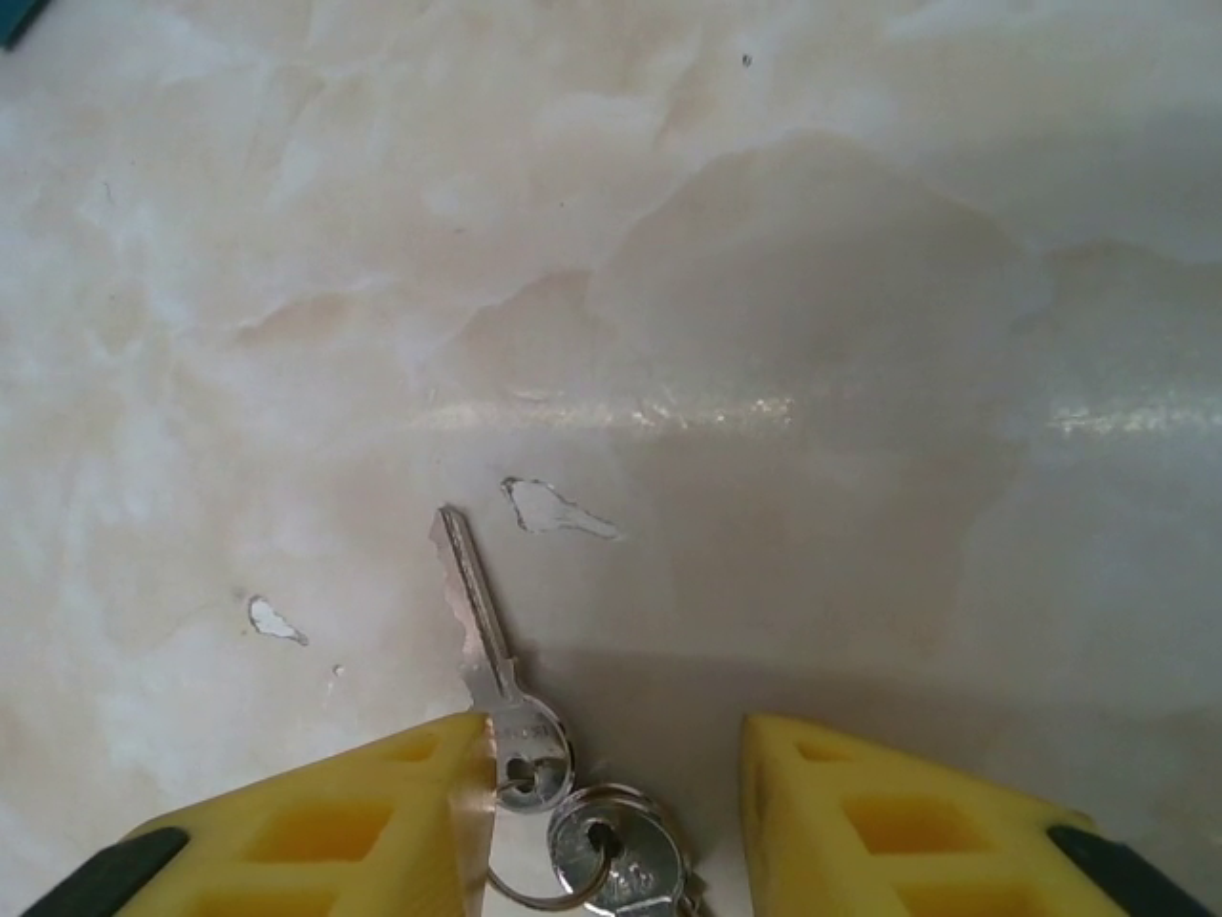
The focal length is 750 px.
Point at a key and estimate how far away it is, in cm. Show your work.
Location: (537, 765)
Endpoints: (457, 511), (546, 809)
Apparent span = √((546 − 457)² + (809 − 511)²) = 311 px
Actual span ≈ 4.3 cm
Distance = focal length × actual span ÷ apparent span = 750 × 4.3 ÷ 311 = 10.4 cm
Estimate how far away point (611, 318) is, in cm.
9.4
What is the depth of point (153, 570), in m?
0.126
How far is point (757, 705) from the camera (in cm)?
9.3
